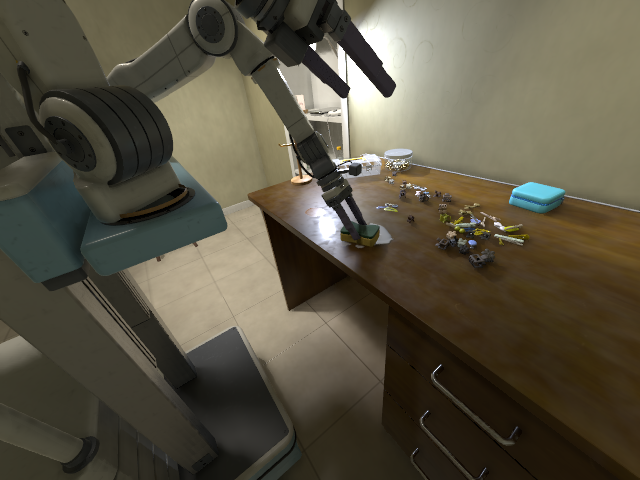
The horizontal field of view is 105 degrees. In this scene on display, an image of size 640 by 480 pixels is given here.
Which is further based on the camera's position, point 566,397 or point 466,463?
point 466,463

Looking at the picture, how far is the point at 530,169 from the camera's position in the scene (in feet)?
2.648

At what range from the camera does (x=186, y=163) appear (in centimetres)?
229.3

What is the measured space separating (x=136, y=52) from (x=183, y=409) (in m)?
2.395

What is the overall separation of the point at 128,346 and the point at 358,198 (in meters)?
0.760

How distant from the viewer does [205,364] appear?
100.2cm

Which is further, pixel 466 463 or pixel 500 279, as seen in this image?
pixel 466 463

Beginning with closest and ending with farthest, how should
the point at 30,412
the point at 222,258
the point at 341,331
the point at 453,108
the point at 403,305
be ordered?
the point at 403,305 < the point at 30,412 < the point at 453,108 < the point at 341,331 < the point at 222,258

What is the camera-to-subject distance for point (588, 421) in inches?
11.94

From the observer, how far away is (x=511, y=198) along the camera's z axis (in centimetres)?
74.5

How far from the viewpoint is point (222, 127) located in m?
2.347

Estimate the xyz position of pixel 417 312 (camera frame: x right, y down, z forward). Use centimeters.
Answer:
(18.2, 13.6, 46.4)

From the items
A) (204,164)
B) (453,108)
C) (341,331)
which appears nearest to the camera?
(453,108)

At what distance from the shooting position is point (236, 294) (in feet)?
5.390

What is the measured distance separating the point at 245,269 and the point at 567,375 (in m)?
1.760

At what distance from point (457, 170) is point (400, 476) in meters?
1.121

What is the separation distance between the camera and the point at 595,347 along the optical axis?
37.6 centimetres

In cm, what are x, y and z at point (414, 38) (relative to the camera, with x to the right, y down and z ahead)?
(35.7, -76.2, 93.8)

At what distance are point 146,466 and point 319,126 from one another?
2.117 meters

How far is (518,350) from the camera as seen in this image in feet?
1.262

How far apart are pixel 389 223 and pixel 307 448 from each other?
34.50 inches

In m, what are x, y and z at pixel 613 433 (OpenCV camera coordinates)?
(0.345, 0.227, 0.292)

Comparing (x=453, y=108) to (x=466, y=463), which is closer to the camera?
(x=466, y=463)
